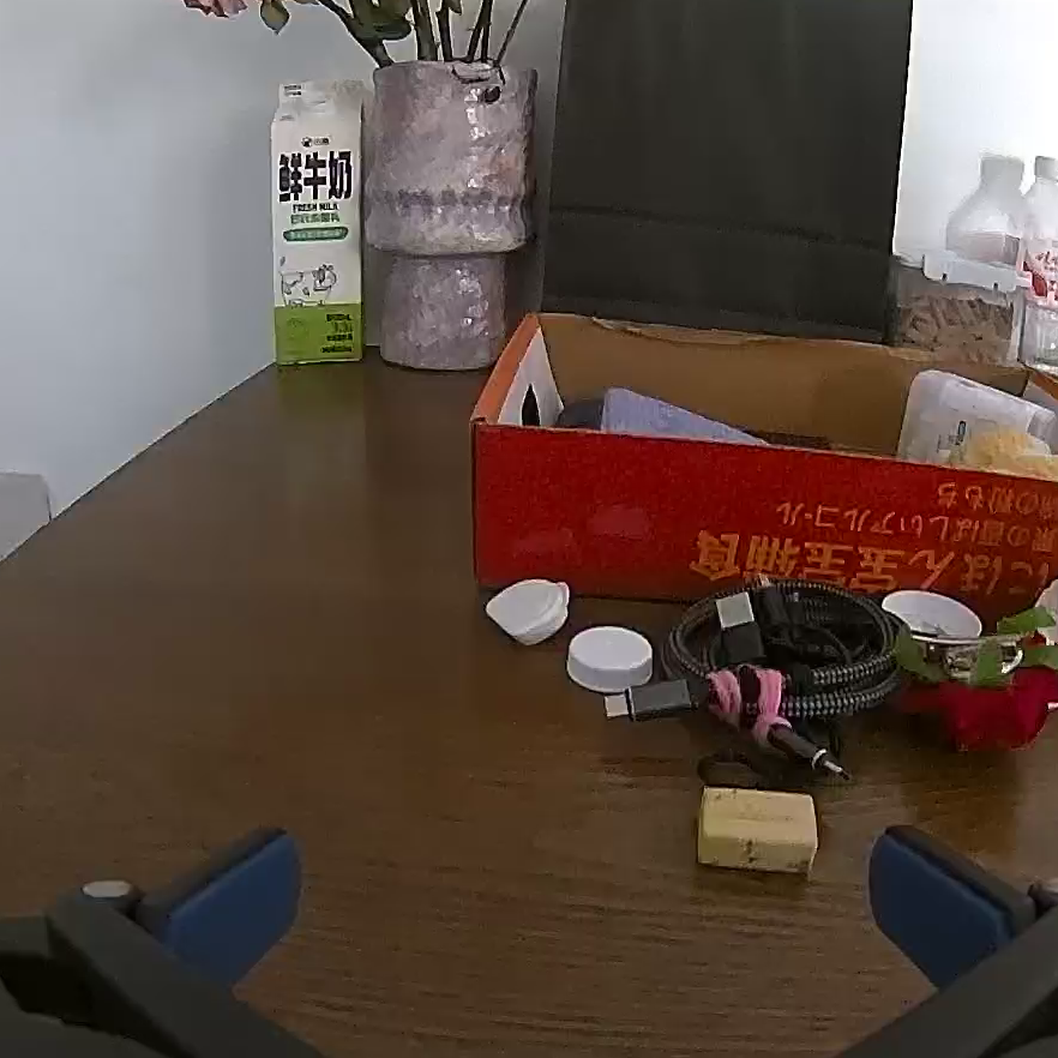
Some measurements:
Operator: Pick the yellow eraser as your reference: is the milk carton at 319,226 to the left or to the right in the frame?
[a] right
[b] left
Robot: b
Operator: Going by the image alone, is the black paper bag at 727,160 on the right or the left of the milk carton at 319,226?
[a] right
[b] left
Robot: a
Operator: Does the red cardboard box at 835,531 need to move down or up in the image so that it reaches the yellow eraser?
[a] down
[b] up
Robot: a
Operator: In the camera view, which way is the red cardboard box at 835,531 from the milk carton at 319,226: left or right?
[a] left
[b] right
Robot: b
Operator: Tell me whether the yellow eraser needs to go down or up in the image to reach the black paper bag at 727,160.
[a] down
[b] up
Robot: b
Operator: Would you say the black paper bag at 727,160 is closer to the viewer than the red cardboard box at 835,531, or farther from the viewer?
[a] farther
[b] closer
Robot: a
